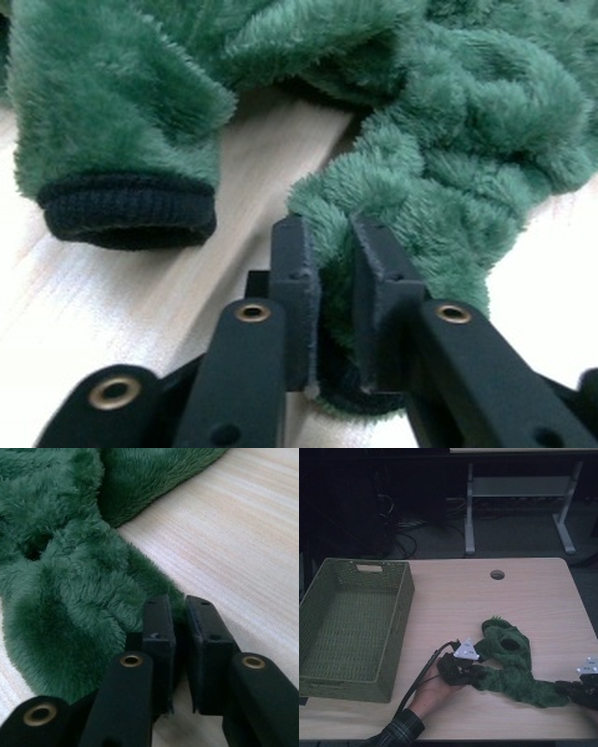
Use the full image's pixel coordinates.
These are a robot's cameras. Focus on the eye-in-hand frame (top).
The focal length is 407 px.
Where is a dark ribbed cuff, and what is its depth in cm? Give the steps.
Location: (124, 204)
Endpoints: (43, 210), (213, 210)
Size in pixels = 213 - 43 = 170 px
Actual size ≈ 3.9 cm
Distance from the camera = focal length · actual size / size in pixels = 407 · 3.9 / 170 = 9.3 cm
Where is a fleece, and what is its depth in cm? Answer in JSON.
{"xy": [456, 141], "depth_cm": 11.0}
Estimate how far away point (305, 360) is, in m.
0.076
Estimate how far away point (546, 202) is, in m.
0.146
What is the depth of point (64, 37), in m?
0.087
